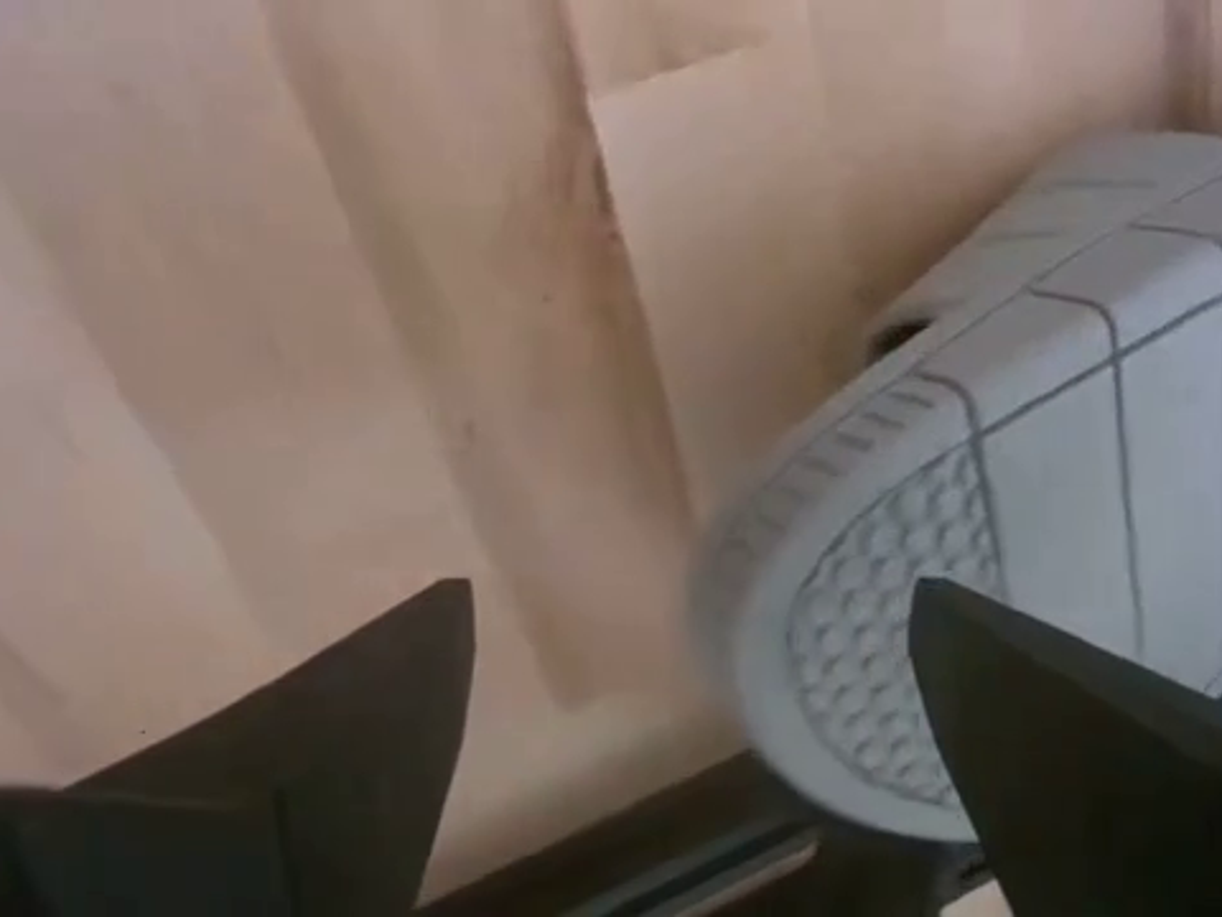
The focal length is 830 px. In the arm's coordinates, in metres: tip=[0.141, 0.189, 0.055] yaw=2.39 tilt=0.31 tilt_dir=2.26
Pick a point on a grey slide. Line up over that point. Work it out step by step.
Grey slide: pixel (1134, 447)
Where the gripper would land: (575, 428)
Error right in the picture ≈ 0.077 m
Error up in the picture ≈ 0.011 m (as if seen from straight overhead; perspective puts the point's pixel below the landing spot)
Picture right, in the arm's axes = (cos(yaw), sin(yaw)) = (cos(2.39), sin(2.39)) = (-0.731, 0.683)
Picture up, in the arm's axes = (-sin(yaw), cos(yaw)) = (-0.683, -0.731)
Move = error right × picture right + error up × picture up = 0.077 × (-0.731, 0.683) + 0.011 × (-0.683, -0.731) = (-0.064, 0.045) m
Target = tip + move = (0.141, 0.189) + (-0.064, 0.045) = (0.077, 0.234) m
Length of the move = √((-0.064)² + 0.045²) = 0.078 m
Lined up before the move (within 0.02 m)? 0.078 ≥ 0.02, so no
